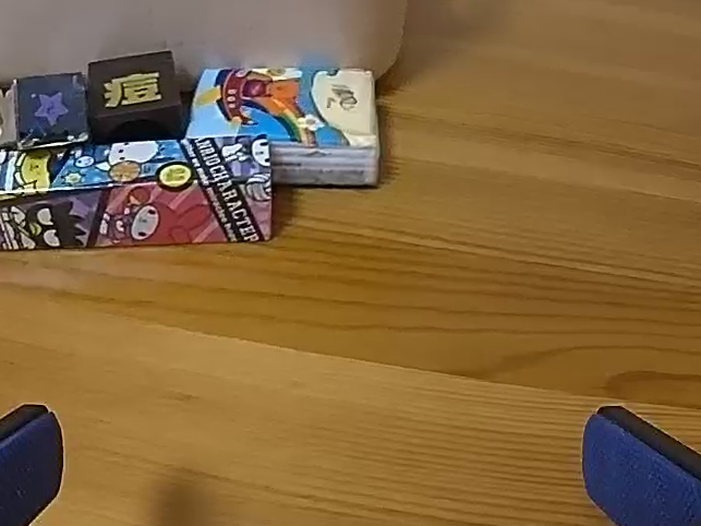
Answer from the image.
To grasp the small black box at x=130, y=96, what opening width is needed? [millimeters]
My estimate is 31 mm.

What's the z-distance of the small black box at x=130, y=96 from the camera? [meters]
The small black box at x=130, y=96 sits about 0.267 m away.

